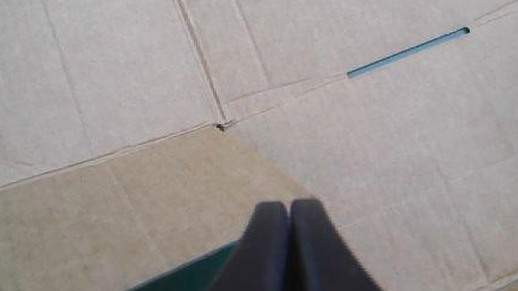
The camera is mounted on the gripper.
After going 6 cm forward, am I still short of the box at (265, 49)? (Y/N)
=> Y
